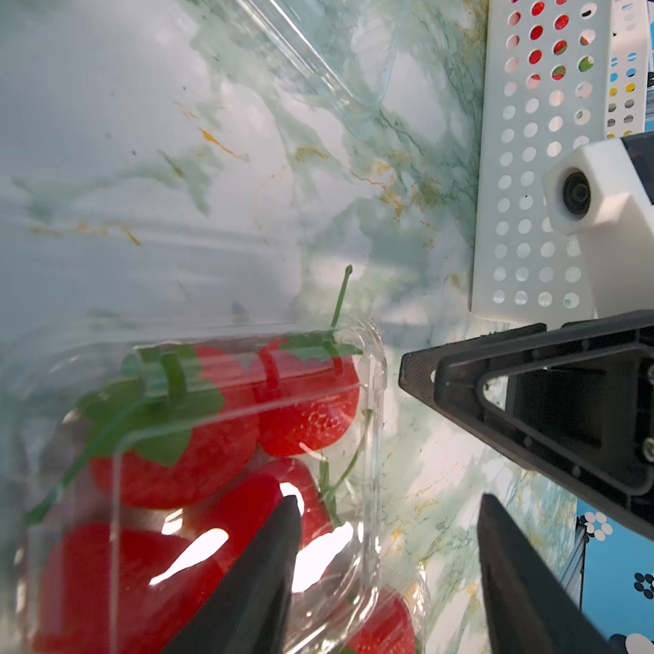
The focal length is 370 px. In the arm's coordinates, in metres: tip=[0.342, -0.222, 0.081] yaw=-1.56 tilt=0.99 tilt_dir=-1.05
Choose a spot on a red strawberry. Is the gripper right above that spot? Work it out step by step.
Red strawberry: pixel (155, 609)
Spot straight below the gripper: (280, 467)
Error right in the picture ≈ -0.038 m
Error up in the picture ≈ -0.020 m
Picture right, in the arm's axes = (cos(yaw), sin(yaw)) = (cos(-1.56), sin(-1.56)) = (0.011, -1.000)
Picture up, in the arm's axes = (-sin(yaw), cos(yaw)) = (1.000, 0.011)
Move = error right × picture right + error up × picture up = -0.038 × (0.011, -1.000) + (-0.020) × (1.000, 0.011) = (-0.020, 0.038) m
Goal = tip + move = (0.342, -0.222) + (-0.020, 0.038) = (0.322, -0.184) m
Distance to move = √((-0.020)² + 0.038²) = 0.043 m
Lined up (within 0.02 m)? 0.043 ≥ 0.02, so no
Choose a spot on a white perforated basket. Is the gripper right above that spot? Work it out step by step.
White perforated basket: pixel (566, 76)
Spot straight below the gripper: (280, 467)
Error right in the picture ≈ 0.181 m
Error up in the picture ≈ 0.177 m
Picture right, in the arm's axes = (cos(yaw), sin(yaw)) = (cos(-1.56), sin(-1.56)) = (0.011, -1.000)
Picture up, in the arm's axes = (-sin(yaw), cos(yaw)) = (1.000, 0.011)
Move = error right × picture right + error up × picture up = 0.181 × (0.011, -1.000) + 0.177 × (1.000, 0.011) = (0.179, -0.179) m
Goal = tip + move = (0.342, -0.222) + (0.179, -0.179) = (0.521, -0.401) m
Distance to move = √(0.179² + (-0.179)²) = 0.253 m
Lined up (within 0.02 m)? 0.253 ≥ 0.02, so no
